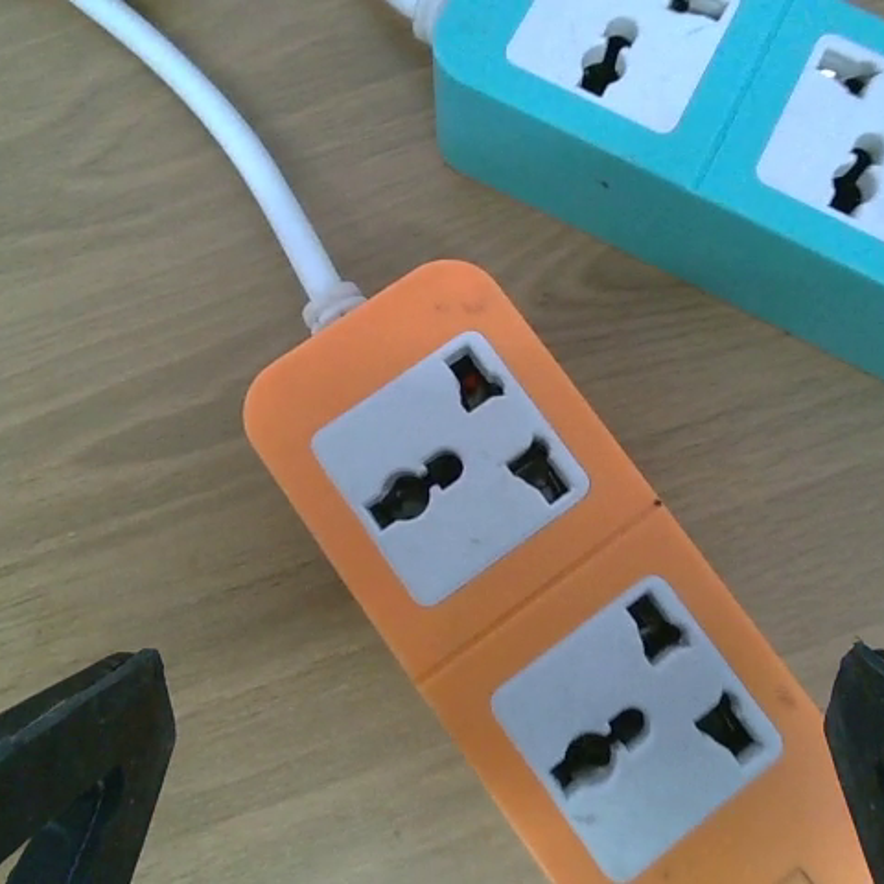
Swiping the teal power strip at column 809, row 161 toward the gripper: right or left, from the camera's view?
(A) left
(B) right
A
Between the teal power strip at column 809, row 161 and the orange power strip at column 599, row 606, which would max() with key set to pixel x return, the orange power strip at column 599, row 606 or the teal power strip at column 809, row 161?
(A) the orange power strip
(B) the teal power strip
B
